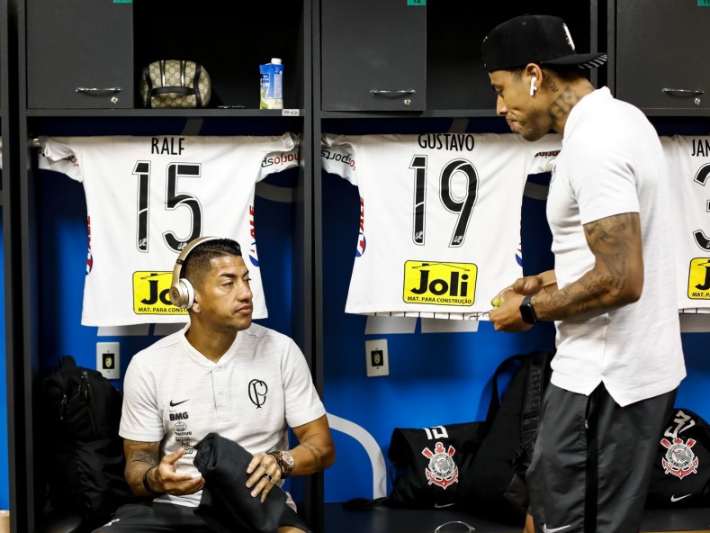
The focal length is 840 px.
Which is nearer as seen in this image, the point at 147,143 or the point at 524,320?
the point at 524,320

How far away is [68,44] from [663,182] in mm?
2043

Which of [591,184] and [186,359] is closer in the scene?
[591,184]

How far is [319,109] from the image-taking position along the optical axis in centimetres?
288

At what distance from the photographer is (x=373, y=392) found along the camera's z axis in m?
3.41

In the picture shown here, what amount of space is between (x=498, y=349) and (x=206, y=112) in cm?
151

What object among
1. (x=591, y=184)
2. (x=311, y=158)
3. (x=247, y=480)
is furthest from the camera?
(x=311, y=158)

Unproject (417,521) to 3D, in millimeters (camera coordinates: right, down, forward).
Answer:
(227, 934, 3065)

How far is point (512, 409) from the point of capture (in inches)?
127

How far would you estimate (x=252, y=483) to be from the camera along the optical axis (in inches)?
79.6

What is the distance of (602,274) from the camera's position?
1.59m

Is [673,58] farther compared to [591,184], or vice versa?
[673,58]

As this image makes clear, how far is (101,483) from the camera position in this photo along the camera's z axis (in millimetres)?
2850

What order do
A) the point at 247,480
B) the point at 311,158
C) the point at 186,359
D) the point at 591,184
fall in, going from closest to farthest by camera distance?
the point at 591,184
the point at 247,480
the point at 186,359
the point at 311,158

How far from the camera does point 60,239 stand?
10.8 ft

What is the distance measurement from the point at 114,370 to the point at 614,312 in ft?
7.17

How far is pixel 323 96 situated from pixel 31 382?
1.40 meters

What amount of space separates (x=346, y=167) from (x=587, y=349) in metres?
1.60

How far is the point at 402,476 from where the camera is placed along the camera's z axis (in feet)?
10.6

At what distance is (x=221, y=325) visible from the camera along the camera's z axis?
235cm

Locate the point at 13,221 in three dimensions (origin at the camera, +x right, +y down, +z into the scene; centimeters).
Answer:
(-119, -16, 290)

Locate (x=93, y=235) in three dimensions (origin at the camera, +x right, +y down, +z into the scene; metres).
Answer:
(-0.94, -0.11, 3.00)

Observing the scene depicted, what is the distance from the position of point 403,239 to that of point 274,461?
3.98 feet
